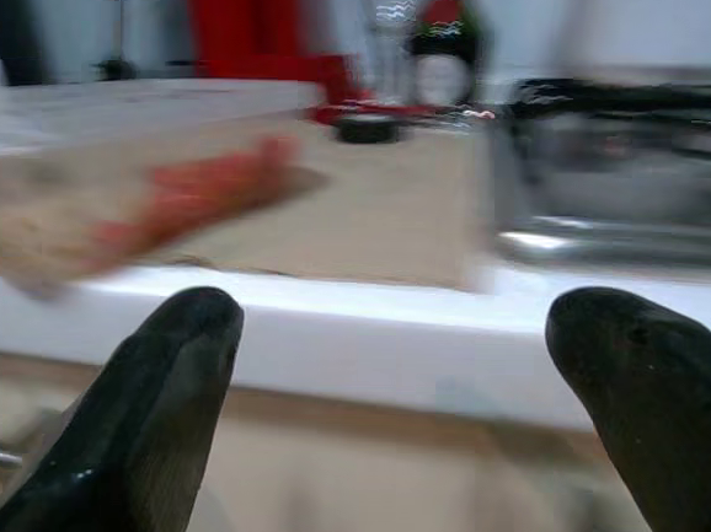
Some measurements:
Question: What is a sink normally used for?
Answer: It is used for washing things such as dishes and hands.

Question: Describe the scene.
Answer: A white counter with a brown sheet on top runs across the view, with a metal sink on the right and some red and dark items at the back. A blurry, reddish elongated object is over the sheet on the left. Two dark gripper fingers reach in from the bottom of the picture.

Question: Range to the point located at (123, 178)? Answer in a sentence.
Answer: It's roughly 7.4 inches from the lens.

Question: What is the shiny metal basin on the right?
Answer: It is a sink.

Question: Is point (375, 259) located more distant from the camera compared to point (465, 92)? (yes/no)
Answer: no

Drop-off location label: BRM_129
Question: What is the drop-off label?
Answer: BRM_129

